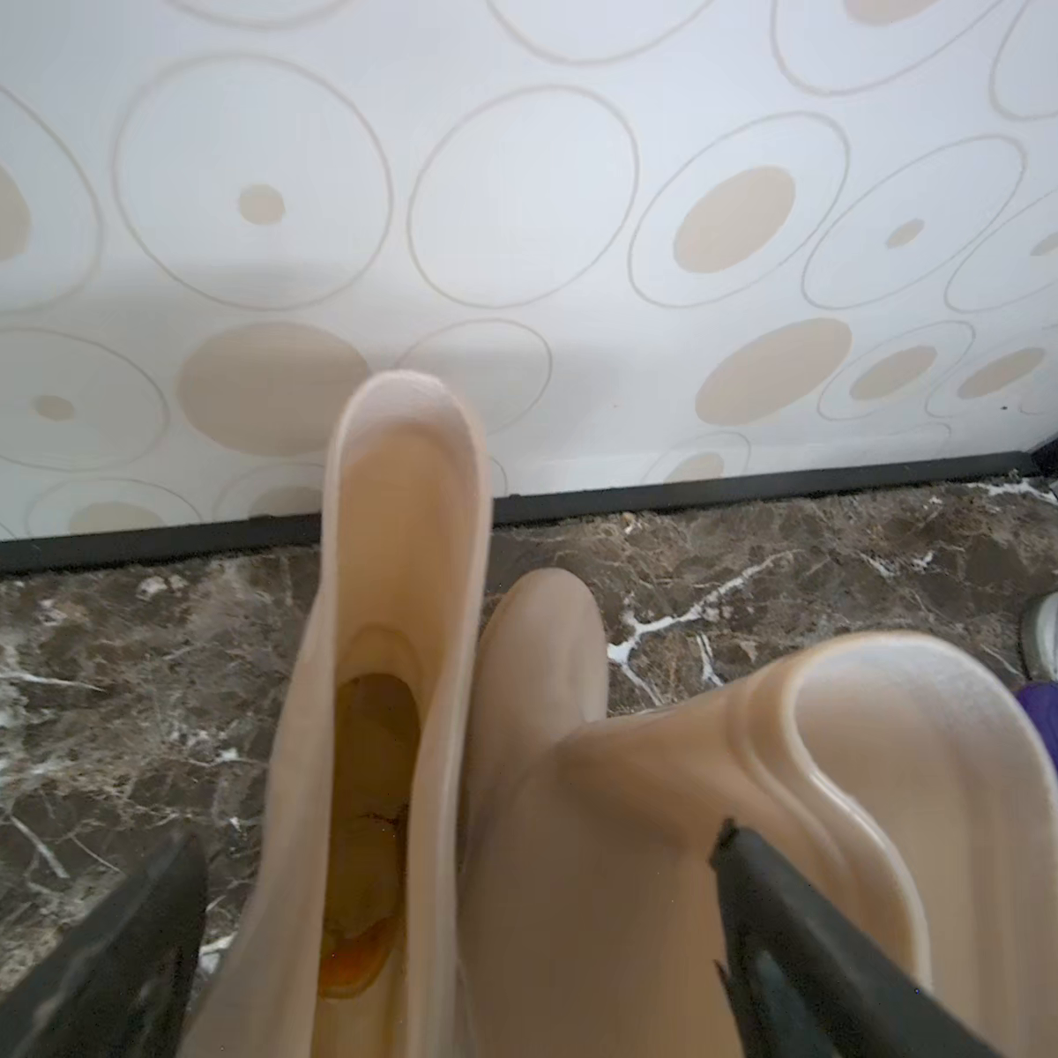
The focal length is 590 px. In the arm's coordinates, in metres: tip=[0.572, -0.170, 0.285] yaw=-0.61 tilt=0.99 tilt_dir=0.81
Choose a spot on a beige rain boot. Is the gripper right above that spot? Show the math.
Beige rain boot: at (933, 718)
Spot straight below the gripper: (352, 874)
Error right in the image ≈ 0.108 m
Error up in the image ≈ 0.025 m
Image right, in the arm's axes = (cos(yaw), sin(yaw)) = (cos(-0.61), sin(-0.61)) = (0.820, -0.573)
Image up, in the arm's axes = (-sin(yaw), cos(yaw)) = (0.573, 0.820)
Move = error right · image right + error up · image up = 0.108 · (0.820, -0.573) + 0.025 · (0.573, 0.820) = (0.103, -0.041) m
Target = tip + move = (0.572, -0.170) + (0.103, -0.041) = (0.675, -0.211) m
Length of the move = √(0.103² + (-0.041)²) = 0.111 m
Lined up (within 0.02 m)? 0.111 ≥ 0.02, so no
